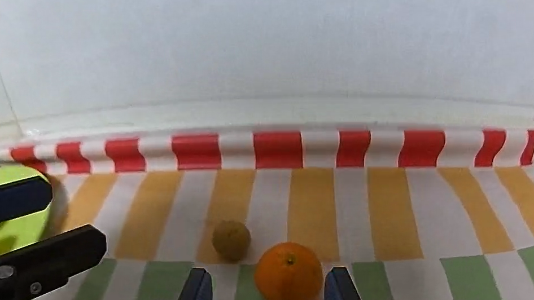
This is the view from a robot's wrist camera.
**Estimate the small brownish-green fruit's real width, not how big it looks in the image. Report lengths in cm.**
~2.8 centimetres.

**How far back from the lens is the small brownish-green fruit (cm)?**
~23.5 centimetres.

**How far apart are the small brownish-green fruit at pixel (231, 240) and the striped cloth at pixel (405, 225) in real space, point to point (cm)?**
~13.6 centimetres.

